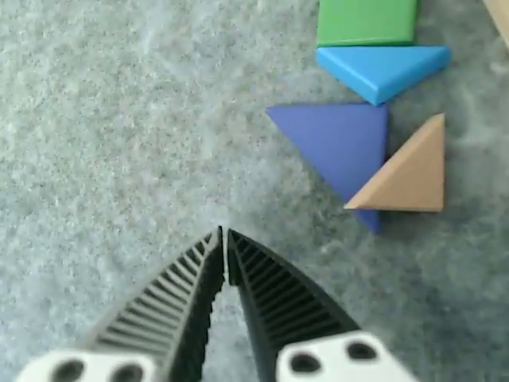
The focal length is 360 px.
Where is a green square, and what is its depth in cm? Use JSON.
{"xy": [366, 20], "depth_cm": 12.4}
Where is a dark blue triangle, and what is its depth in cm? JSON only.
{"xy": [337, 142], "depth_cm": 12.7}
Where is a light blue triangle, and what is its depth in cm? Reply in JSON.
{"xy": [382, 68], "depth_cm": 12.1}
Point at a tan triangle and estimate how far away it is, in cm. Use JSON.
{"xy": [410, 176], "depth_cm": 11.4}
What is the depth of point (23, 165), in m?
0.166
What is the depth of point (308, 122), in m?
0.131
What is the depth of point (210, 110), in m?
0.146
